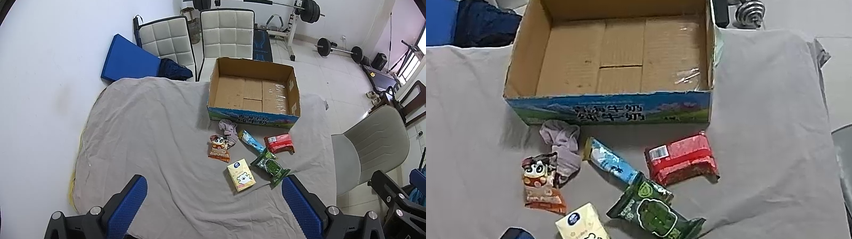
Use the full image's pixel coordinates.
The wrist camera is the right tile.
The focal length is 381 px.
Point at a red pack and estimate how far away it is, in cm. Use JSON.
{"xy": [682, 159], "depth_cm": 56.6}
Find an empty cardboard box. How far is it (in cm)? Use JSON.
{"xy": [615, 50], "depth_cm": 68.9}
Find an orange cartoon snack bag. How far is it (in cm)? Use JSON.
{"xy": [541, 183], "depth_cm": 55.8}
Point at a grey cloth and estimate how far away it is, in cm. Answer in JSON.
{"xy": [452, 149], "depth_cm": 59.5}
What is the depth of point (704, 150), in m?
0.572
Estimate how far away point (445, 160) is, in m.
0.583
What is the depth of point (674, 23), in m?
0.720
